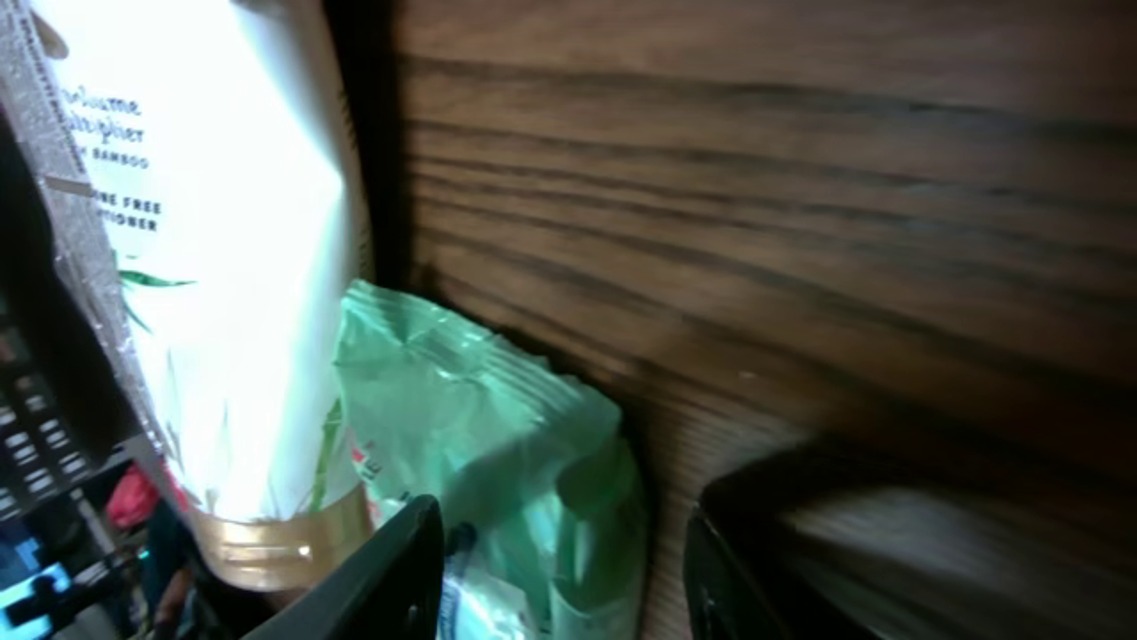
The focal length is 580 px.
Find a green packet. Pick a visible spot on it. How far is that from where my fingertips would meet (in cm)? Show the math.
Where the fingertips would meet: pixel (562, 529), depth ≈ 9.5 cm
Green packet: pixel (484, 432), depth ≈ 9.6 cm
Forward = object depth - fingertip depth = 9.6 - 9.5 = 0.1 cm
Right of the fingertips ≈ -1.3 cm
Down from the fingertips ≈ -1.6 cm
Distance = √(forward² + right² + down²) = √(0.1² + (-1.3)² + (-1.6)²) = 2.1 cm
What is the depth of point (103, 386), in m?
0.45
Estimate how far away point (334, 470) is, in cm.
13.8
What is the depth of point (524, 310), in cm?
10.7
